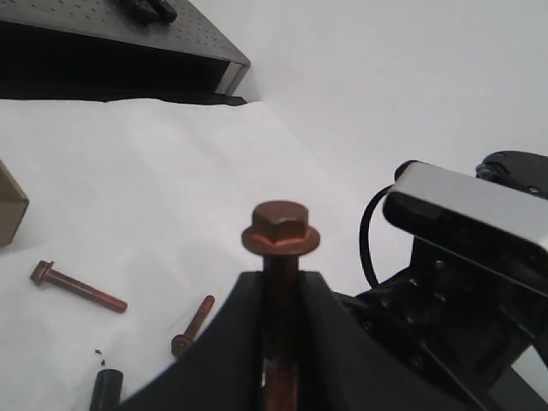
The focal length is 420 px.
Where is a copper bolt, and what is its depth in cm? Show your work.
Pixel: (43, 274)
Edges: (34, 270), (115, 297)
Apparent size = sqrt((115 - 34)**2 + (297 - 270)**2) = 85 px
Physical size ~ 6.3 cm
Depth = focal length * physical size / apparent size = 420 * 6.3 / 85 = 31.1 cm
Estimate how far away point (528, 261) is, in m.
0.140
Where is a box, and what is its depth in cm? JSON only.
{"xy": [14, 201], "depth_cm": 29.8}
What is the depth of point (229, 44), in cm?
85.7
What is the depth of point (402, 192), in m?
0.164
